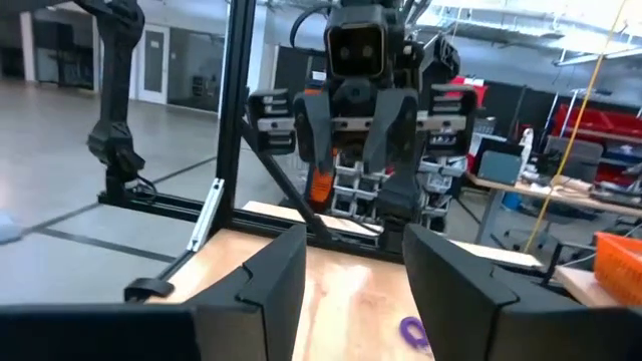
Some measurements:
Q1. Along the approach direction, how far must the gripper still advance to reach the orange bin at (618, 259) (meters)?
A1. Around 0.203 m to go.

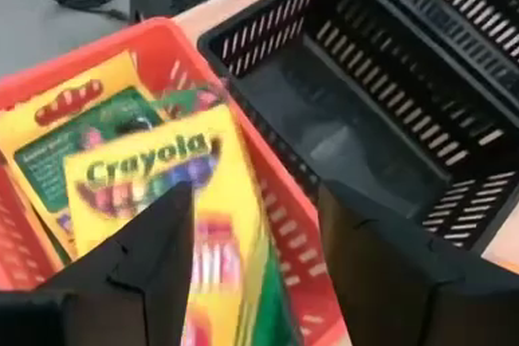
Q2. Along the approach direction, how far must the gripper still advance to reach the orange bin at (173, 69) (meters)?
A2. Around 0.110 m to go.

